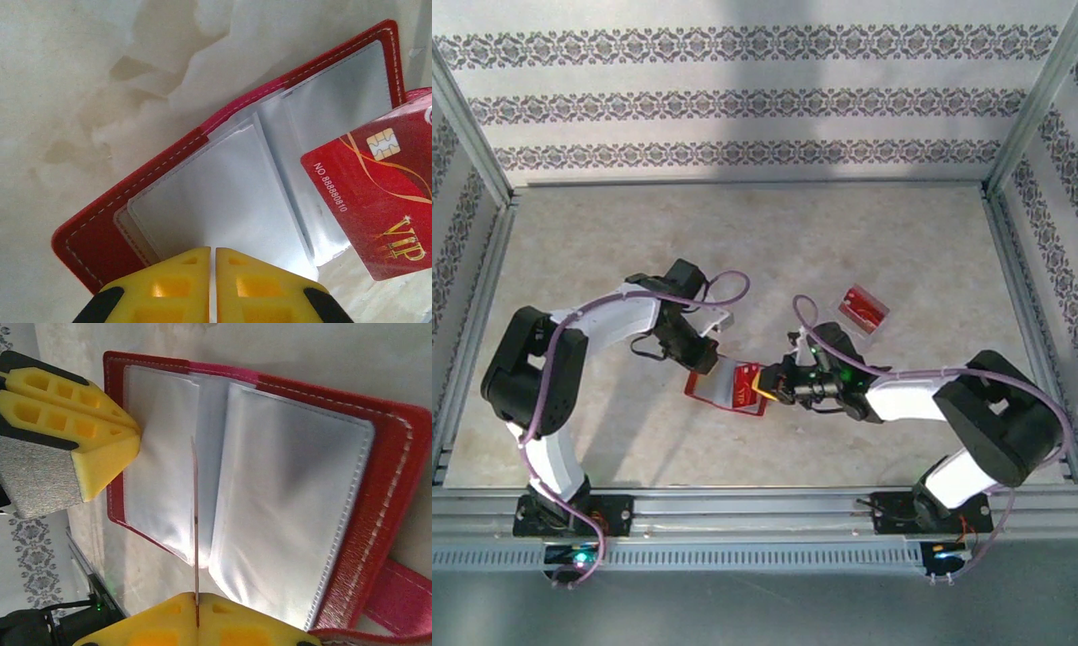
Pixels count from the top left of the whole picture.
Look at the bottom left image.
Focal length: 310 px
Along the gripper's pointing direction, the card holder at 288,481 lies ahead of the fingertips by 0.027m.
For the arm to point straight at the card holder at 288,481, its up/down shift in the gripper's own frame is 0.030m up.
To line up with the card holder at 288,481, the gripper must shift right.
